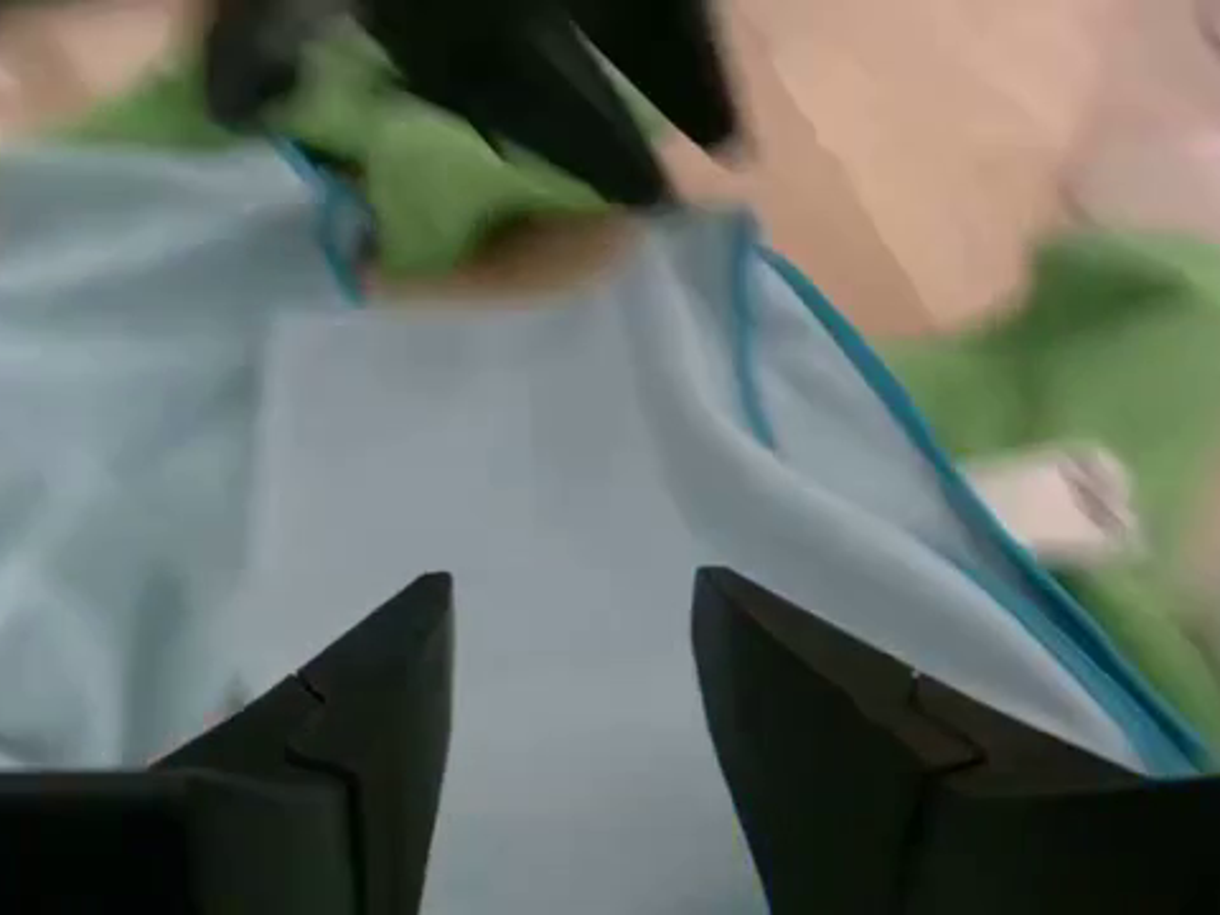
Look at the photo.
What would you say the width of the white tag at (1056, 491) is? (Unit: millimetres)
It measures about 28 mm.
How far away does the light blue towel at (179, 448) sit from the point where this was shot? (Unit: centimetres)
Somewhere near 24.3 cm.
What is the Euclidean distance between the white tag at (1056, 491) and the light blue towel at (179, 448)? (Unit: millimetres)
I'd say 226 mm.
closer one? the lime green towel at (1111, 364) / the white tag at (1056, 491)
The white tag is the nearer one.
